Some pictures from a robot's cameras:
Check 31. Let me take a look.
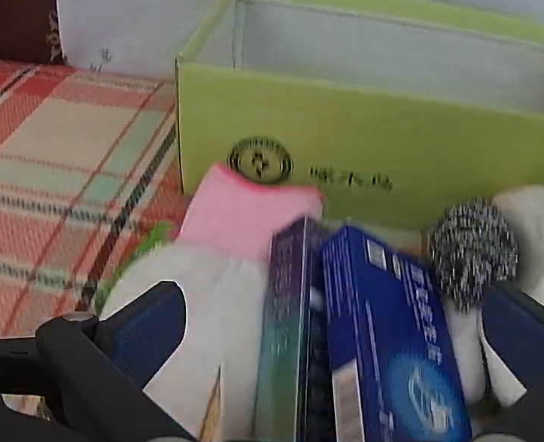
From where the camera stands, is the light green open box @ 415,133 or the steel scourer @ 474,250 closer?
The steel scourer.
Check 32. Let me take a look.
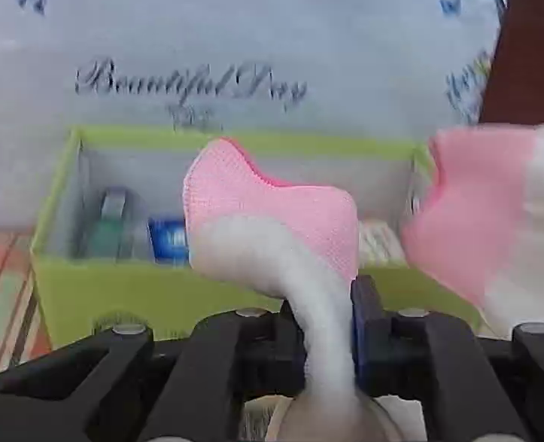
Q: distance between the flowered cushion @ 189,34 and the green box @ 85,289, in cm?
19 cm.
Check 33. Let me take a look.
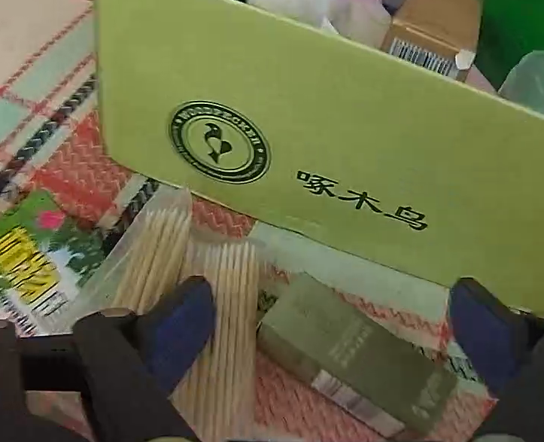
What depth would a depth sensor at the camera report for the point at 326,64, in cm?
14 cm.
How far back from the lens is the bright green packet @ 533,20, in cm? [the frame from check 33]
21 cm.
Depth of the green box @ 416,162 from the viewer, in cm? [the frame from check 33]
16 cm.
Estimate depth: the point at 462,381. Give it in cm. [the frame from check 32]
8 cm.
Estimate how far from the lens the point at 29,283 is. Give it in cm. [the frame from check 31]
27 cm.
